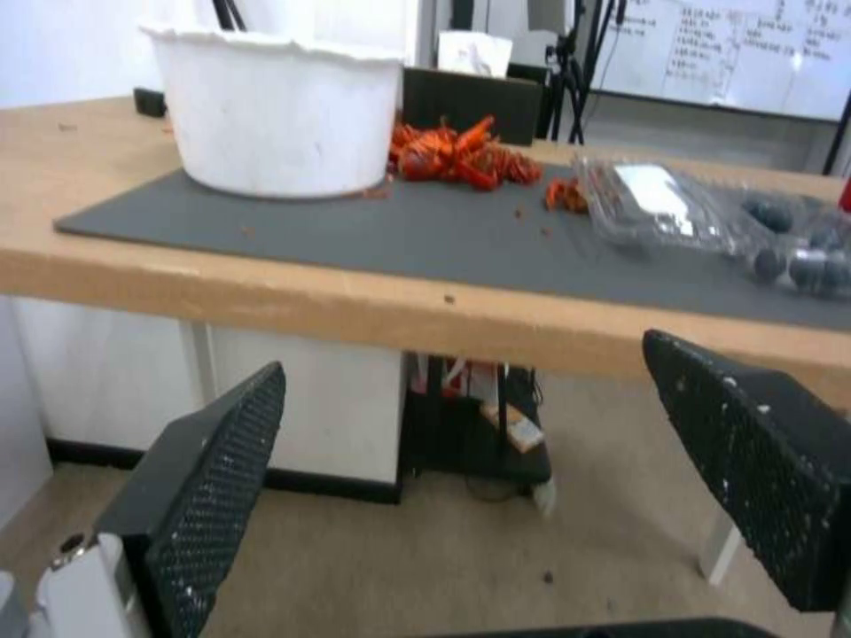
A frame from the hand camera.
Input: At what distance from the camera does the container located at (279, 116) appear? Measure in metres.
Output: 0.320 metres from the camera.
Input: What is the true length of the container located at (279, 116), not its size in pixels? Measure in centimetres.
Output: 18.3 centimetres end to end.
